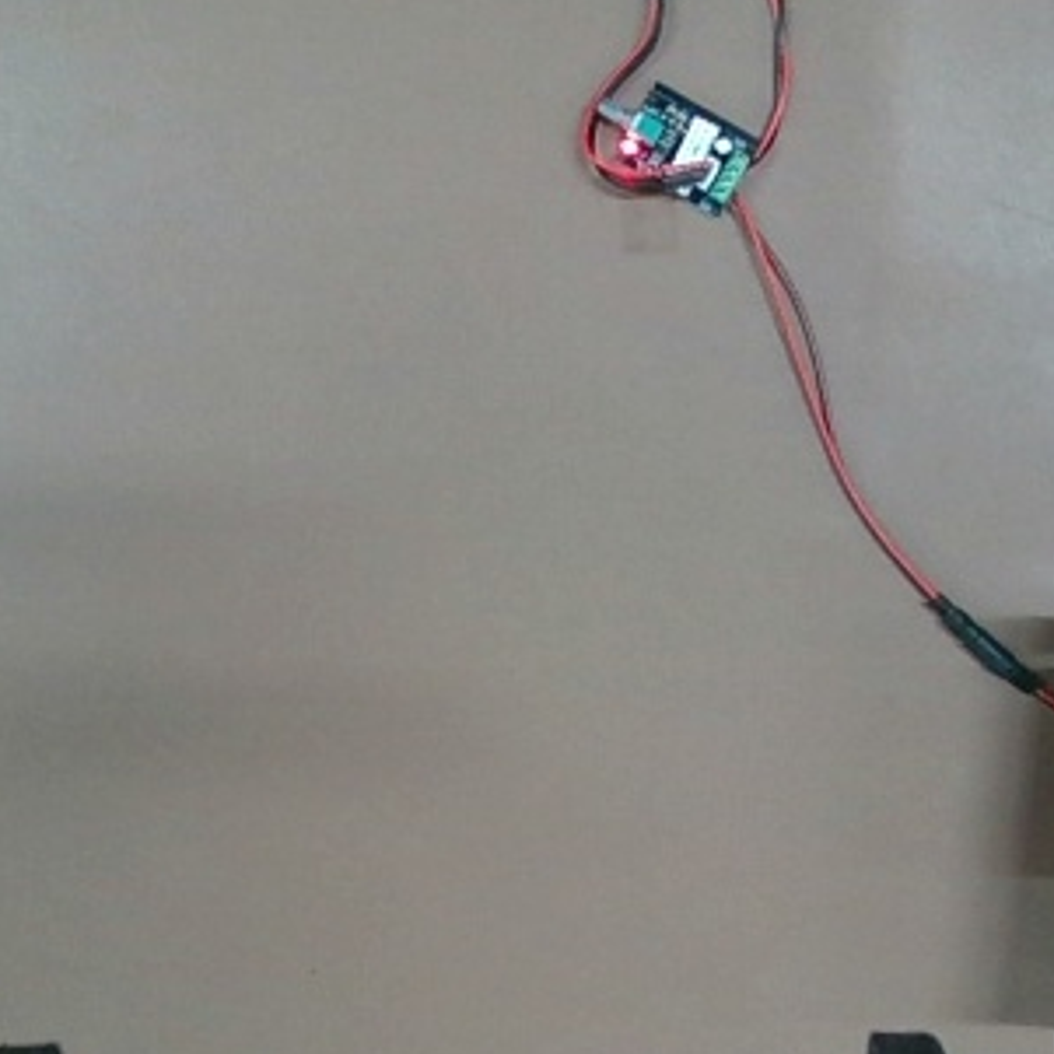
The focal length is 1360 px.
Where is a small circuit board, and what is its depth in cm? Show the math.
Position in the image: (677, 138)
Endpoints: (627, 116), (740, 180)
Size in pixels = sqrt((740 - 627)^2 + (180 - 116)^2) = 130 px
True size: about 5.2 cm
Distance = focal length * true size / size in pixels = 1360 * 5.2 / 130 = 54.4 cm
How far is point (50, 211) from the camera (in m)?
0.56
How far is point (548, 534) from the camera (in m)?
0.58
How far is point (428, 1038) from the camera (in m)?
0.63
